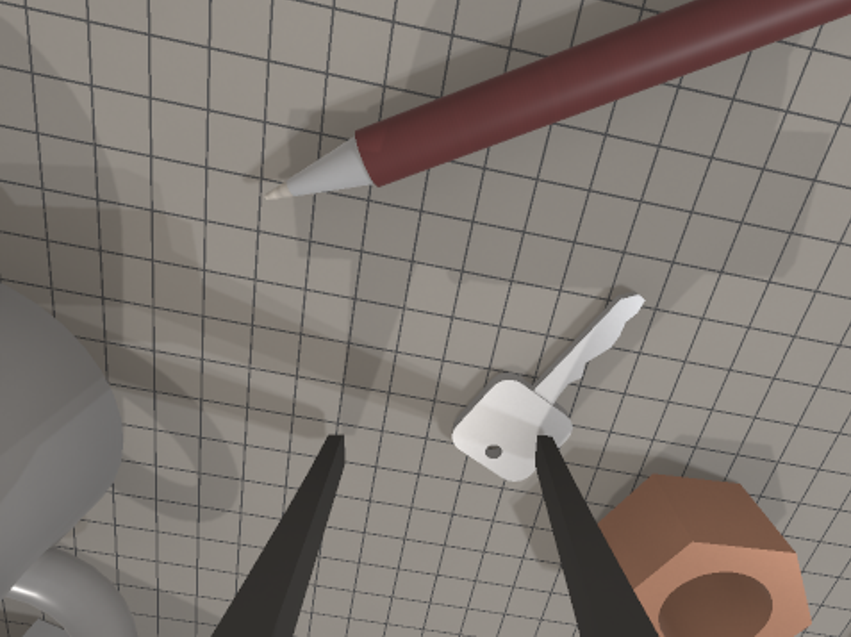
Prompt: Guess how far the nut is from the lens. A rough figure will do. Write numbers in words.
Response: ten centimetres

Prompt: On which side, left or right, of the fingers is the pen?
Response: right

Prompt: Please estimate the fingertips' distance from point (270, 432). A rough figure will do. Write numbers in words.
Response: four centimetres

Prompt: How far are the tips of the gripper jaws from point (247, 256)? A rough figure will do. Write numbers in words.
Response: six centimetres

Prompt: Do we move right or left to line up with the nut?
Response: right

